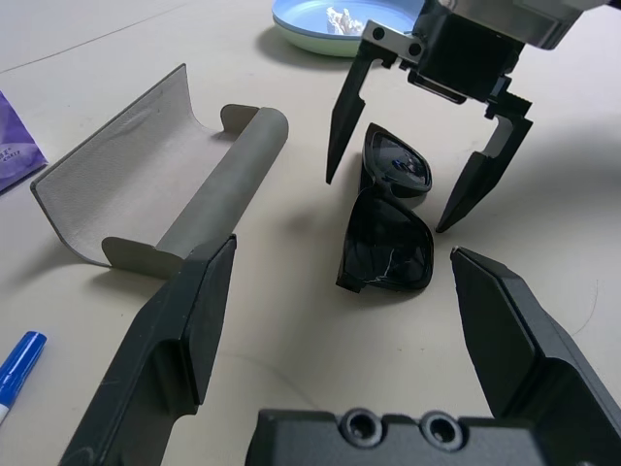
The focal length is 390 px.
(1) distance from camera to point (291,79)?
(A) 268 mm
(B) 391 mm
(C) 573 mm
Solution: B
(2) Give the depth of point (513,443) relative to the camera.
(A) 57 mm
(B) 33 mm
Solution: A
(3) Tell me how far into the scene point (144,156) sits, measured from the camera.
(A) 270 mm
(B) 409 mm
Solution: A
(4) Distance of point (324,282) from the lens?
(A) 333 mm
(B) 210 mm
Solution: B
(5) Depth check: is point (441,216) in front of point (526,52) from the camera's point of view?
(A) Yes
(B) No
Solution: A
